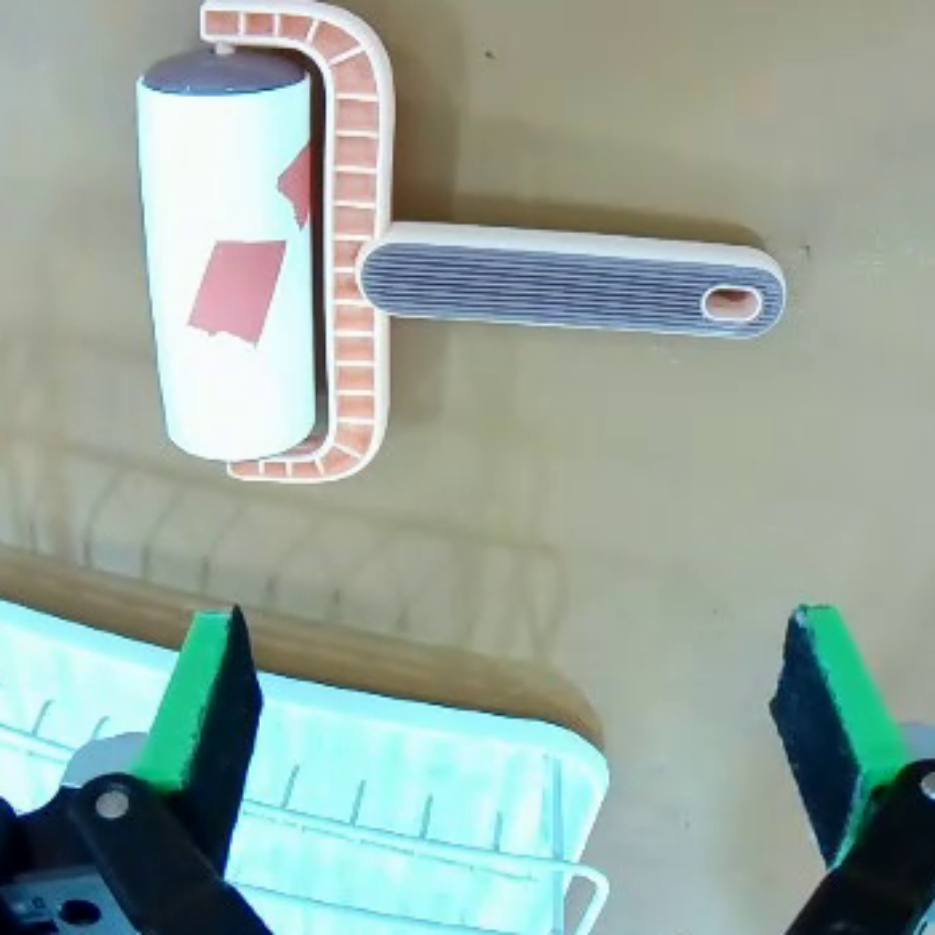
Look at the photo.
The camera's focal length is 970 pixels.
How about the ribbed handle, does it exceed 0.036 m across? Return a boolean. false
How far off is the lint roller from whoever took this picture (meters)? No need to be exact. Just the number. 0.23
Give an estimate of the overall length of the ribbed handle. Answer in meters. No need to be exact. Just the number. 0.11
Could you estimate how far the ribbed handle is from the camera (meters)? No need to be exact. Just the number. 0.25
What is the distance between the ribbed handle at (565,287) and the lint roller at (257,281), measured point to point (meters)? No need to be exact. Just the number. 0.08
